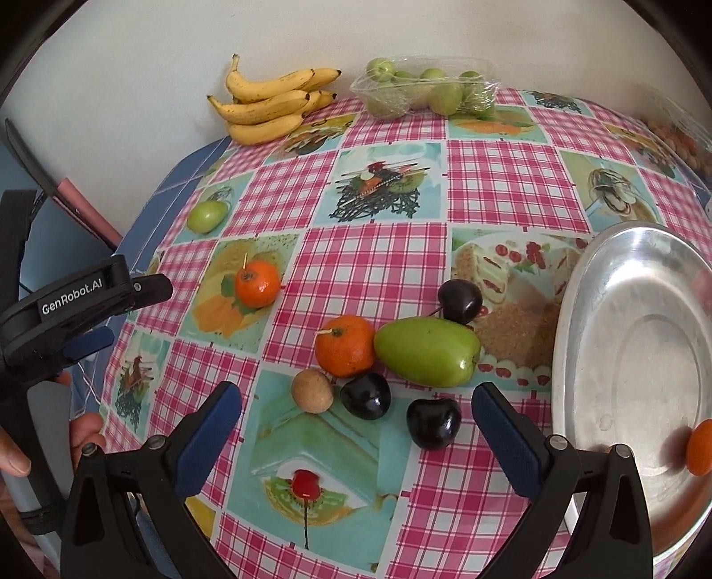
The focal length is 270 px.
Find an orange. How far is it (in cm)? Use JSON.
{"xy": [345, 352], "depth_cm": 14.2}
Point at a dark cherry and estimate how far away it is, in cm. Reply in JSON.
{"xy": [364, 397], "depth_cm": 13.7}
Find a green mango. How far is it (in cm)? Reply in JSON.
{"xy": [436, 352], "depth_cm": 12.4}
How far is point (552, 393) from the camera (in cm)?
9.4
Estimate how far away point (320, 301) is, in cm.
19.5
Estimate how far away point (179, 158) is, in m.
0.55
